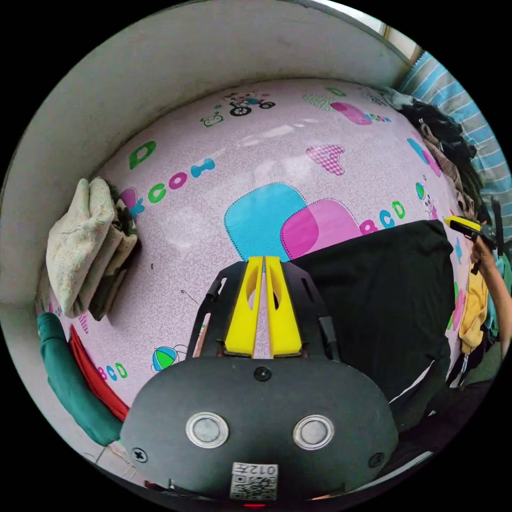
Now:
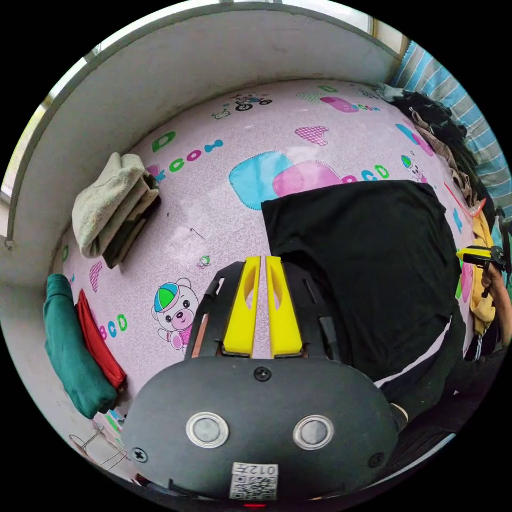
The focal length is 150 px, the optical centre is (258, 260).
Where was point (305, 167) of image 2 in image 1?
[320, 210]
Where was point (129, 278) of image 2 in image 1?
[120, 331]
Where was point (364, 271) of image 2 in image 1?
[369, 333]
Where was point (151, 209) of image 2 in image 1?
[131, 258]
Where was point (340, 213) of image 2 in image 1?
[355, 275]
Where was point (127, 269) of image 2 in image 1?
[117, 322]
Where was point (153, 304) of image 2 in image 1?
[152, 363]
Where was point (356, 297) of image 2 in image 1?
[357, 358]
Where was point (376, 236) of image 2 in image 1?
[387, 295]
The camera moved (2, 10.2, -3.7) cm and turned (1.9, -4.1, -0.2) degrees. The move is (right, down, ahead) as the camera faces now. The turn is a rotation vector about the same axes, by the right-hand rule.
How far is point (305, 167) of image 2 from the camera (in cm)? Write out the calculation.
Same point in image 1: (320, 210)
Lens distortion: too large to triangulate
Estimated depth ≈ 23.8 cm
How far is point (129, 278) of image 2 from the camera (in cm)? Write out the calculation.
Same point in image 1: (120, 331)
Lens distortion: too large to triangulate
Estimated depth ≈ 23.9 cm
